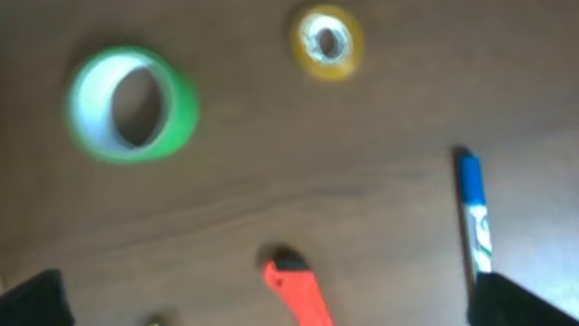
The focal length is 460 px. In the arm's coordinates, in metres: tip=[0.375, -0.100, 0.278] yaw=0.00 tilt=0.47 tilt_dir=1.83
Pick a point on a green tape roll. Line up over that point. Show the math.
Green tape roll: pixel (115, 62)
Spot straight below the gripper: (319, 176)
Offset right in the picture ≈ -0.164 m
Offset up in the picture ≈ 0.092 m
Picture right, in the arm's axes = (cos(yaw), sin(yaw)) = (cos(0.00), sin(0.00)) = (1.000, 0.000)
Picture up, in the arm's axes = (-sin(yaw), cos(yaw)) = (0.000, 1.000)
Move = offset right × picture right + offset up × picture up = -0.164 × (1.000, 0.000) + 0.092 × (0.000, 1.000) = (-0.164, 0.092) m
Target = tip + move = (0.375, -0.100) + (-0.164, 0.092) = (0.211, -0.008) m
Length of the move = √((-0.164)² + 0.092²) = 0.188 m
Lined up to begin with (within 0.02 m)? 0.188 ≥ 0.02, so no
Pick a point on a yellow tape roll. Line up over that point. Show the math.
Yellow tape roll: pixel (328, 35)
Spot straight below the gripper: (319, 176)
Offset right in the picture ≈ 0.006 m
Offset up in the picture ≈ 0.116 m
Picture right, in the arm's axes = (cos(yaw), sin(yaw)) = (cos(0.00), sin(0.00)) = (1.000, 0.000)
Picture up, in the arm's axes = (-sin(yaw), cos(yaw)) = (0.000, 1.000)
Move = offset right × picture right + offset up × picture up = 0.006 × (1.000, 0.000) + 0.116 × (0.000, 1.000) = (0.006, 0.116) m
Target = tip + move = (0.375, -0.100) + (0.006, 0.116) = (0.381, 0.016) m
Length of the move = √(0.006² + 0.116²) = 0.116 m
Lined up to begin with (within 0.02 m)? 0.116 ≥ 0.02, so no
